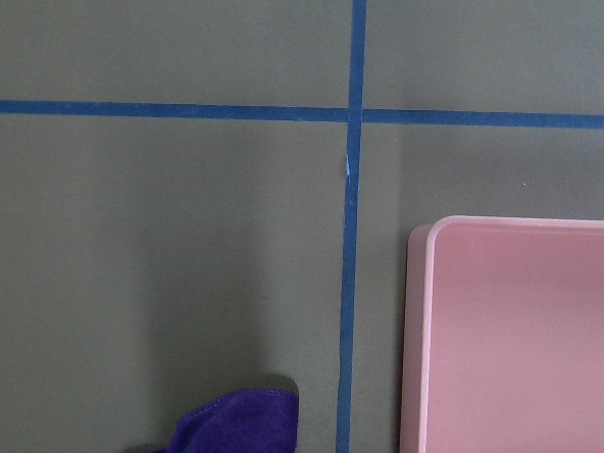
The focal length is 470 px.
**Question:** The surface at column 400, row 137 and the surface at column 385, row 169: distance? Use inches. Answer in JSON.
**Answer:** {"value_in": 1.0}

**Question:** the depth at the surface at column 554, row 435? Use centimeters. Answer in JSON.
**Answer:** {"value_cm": 34.9}

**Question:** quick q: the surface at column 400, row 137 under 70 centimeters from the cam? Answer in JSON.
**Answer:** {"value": true}

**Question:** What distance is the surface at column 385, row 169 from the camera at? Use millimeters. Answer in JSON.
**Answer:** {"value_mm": 350}

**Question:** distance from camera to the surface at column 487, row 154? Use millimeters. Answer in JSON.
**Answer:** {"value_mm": 347}

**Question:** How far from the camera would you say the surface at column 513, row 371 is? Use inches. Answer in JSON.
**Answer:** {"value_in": 13.7}

